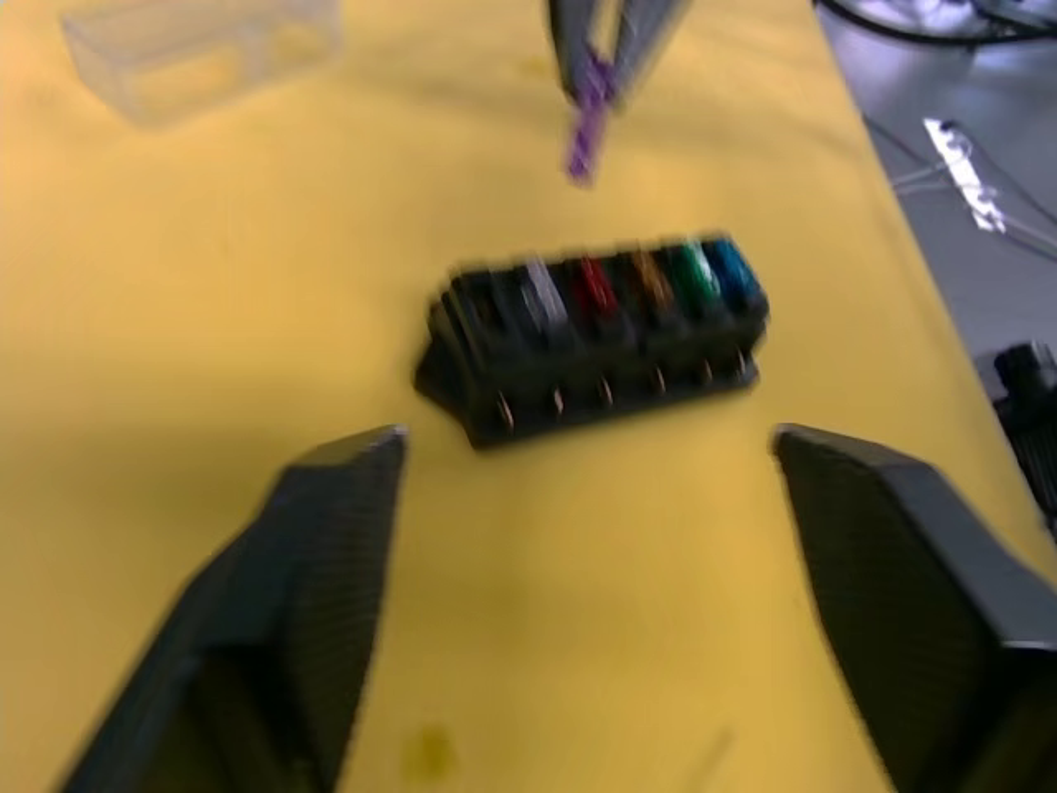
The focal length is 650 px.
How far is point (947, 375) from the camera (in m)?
0.222
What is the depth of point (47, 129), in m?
0.210
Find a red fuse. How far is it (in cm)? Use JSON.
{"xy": [597, 293], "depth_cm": 16.9}
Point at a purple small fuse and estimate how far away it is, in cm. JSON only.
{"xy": [597, 91], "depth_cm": 10.2}
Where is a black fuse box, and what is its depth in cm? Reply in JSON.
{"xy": [522, 364], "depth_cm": 15.9}
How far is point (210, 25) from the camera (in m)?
0.238
